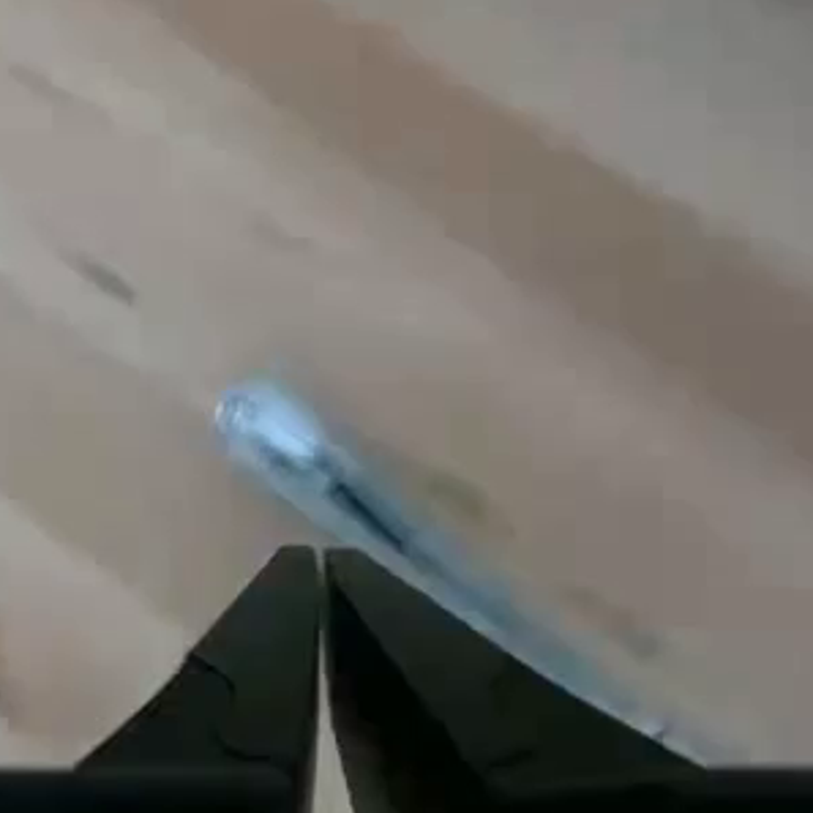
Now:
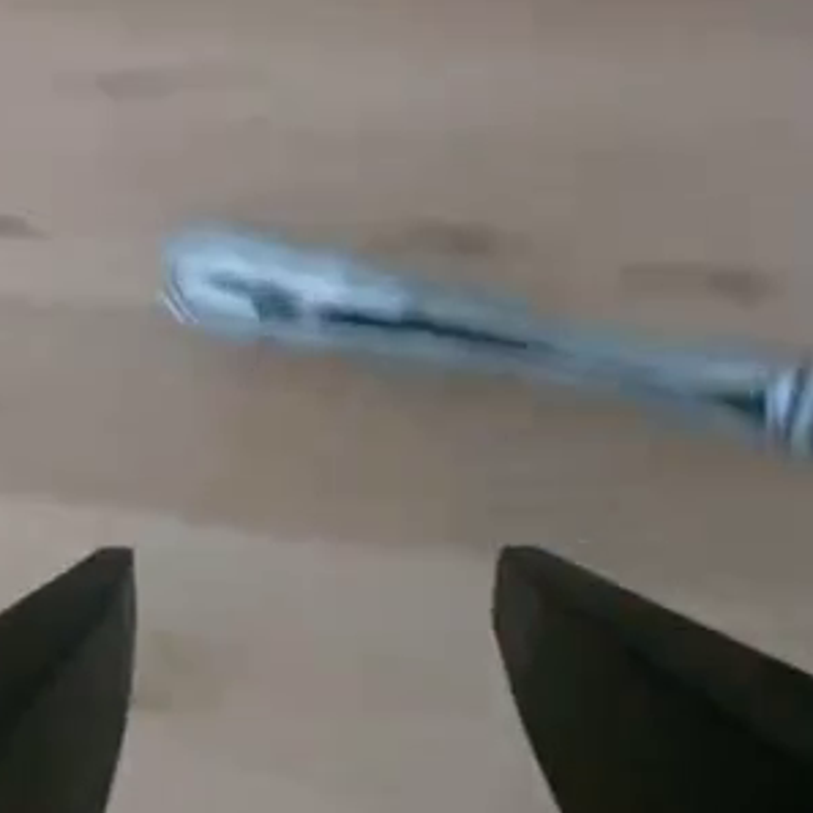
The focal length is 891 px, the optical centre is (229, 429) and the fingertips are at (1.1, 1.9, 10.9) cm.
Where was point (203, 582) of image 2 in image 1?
[82, 616]
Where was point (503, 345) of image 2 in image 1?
[427, 570]
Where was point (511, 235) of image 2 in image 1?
[493, 502]
